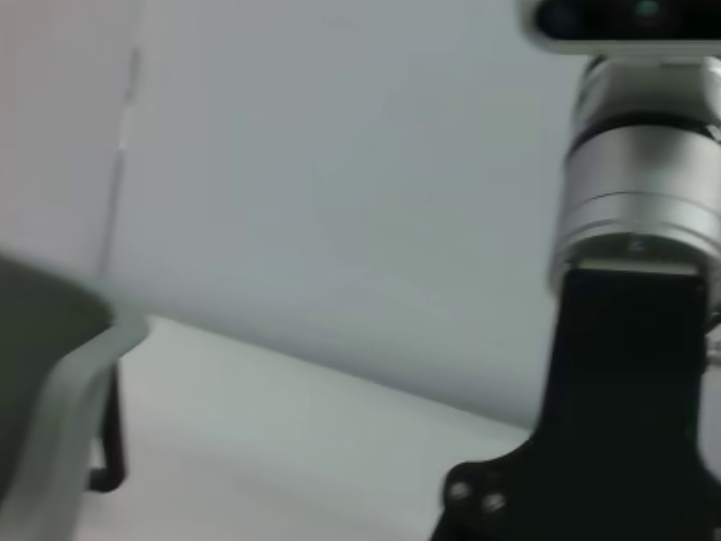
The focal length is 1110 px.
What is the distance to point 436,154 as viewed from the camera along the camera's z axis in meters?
0.871

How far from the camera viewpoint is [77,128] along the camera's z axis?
84.4cm

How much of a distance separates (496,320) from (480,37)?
0.724ft

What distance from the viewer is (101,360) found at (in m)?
0.267

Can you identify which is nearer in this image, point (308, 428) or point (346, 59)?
point (308, 428)

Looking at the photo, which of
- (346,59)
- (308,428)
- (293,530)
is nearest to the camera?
(293,530)

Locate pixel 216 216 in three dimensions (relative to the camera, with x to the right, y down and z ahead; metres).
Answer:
(-0.118, -0.045, 0.917)

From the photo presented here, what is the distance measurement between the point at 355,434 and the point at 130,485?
198 millimetres

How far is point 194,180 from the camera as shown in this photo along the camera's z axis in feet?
2.997

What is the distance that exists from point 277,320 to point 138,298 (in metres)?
0.123

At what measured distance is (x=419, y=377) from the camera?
35.91 inches

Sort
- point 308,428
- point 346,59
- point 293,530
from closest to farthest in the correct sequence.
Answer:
point 293,530
point 308,428
point 346,59

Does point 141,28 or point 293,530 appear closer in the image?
point 293,530

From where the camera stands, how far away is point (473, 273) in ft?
2.904

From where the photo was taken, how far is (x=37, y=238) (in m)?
0.821

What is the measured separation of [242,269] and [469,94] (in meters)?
0.235

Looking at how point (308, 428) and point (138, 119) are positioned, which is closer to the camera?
point (308, 428)

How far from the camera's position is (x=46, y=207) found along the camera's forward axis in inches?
32.53

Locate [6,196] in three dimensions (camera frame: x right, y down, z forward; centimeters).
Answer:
(-24.1, -5.1, 76.1)

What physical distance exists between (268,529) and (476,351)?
0.328 metres

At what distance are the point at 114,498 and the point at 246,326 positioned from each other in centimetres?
33.7

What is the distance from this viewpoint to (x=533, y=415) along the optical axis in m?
0.900

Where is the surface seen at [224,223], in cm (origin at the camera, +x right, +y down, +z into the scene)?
(-11.2, -3.9, 91.7)
